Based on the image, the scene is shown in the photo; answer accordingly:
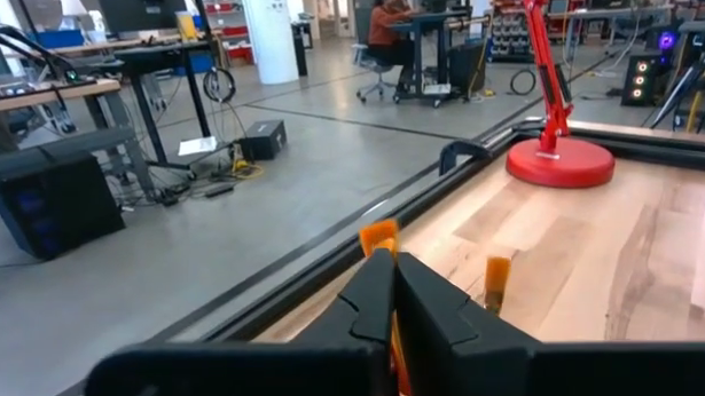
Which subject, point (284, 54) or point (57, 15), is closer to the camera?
point (57, 15)

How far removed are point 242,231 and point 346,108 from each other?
269.0cm

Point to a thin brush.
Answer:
(378, 237)

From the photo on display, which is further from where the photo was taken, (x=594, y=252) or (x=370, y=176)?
(x=370, y=176)

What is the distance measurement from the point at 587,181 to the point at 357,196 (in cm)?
195.2

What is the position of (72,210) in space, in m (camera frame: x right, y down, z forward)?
(-1.602, 0.069, 2.132)

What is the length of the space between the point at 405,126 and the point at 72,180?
2678 mm

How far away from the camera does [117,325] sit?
1.589m

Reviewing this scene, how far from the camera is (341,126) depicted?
12.662 ft

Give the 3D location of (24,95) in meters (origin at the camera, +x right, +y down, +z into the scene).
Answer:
(-1.735, -0.543, 1.980)

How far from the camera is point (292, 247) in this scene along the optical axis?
197.9cm

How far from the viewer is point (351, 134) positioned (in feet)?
11.807

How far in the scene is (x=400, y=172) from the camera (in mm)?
2692

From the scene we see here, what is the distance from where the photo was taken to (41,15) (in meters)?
4.167

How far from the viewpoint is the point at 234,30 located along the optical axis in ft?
20.583

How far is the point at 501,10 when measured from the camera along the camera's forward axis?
5.526 metres

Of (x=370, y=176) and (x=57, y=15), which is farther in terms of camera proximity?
(x=57, y=15)

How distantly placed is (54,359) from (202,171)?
6.091 feet
